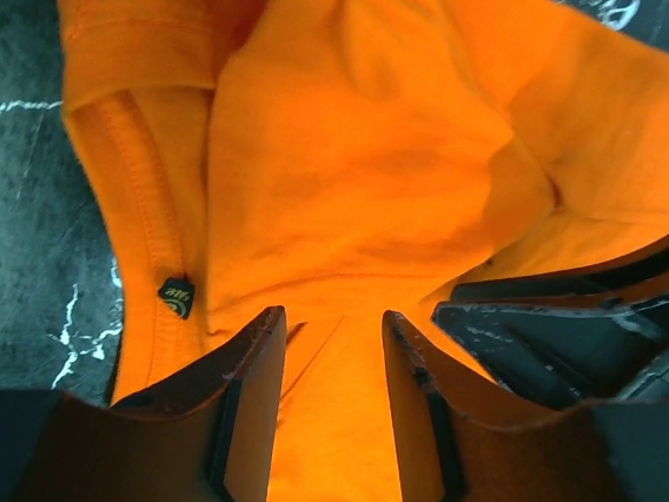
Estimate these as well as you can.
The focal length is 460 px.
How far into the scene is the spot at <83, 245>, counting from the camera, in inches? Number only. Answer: 6.3
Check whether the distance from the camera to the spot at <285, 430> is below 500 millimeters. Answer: Yes
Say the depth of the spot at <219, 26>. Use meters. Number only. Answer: 0.148
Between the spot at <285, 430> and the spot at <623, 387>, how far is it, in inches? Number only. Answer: 6.1
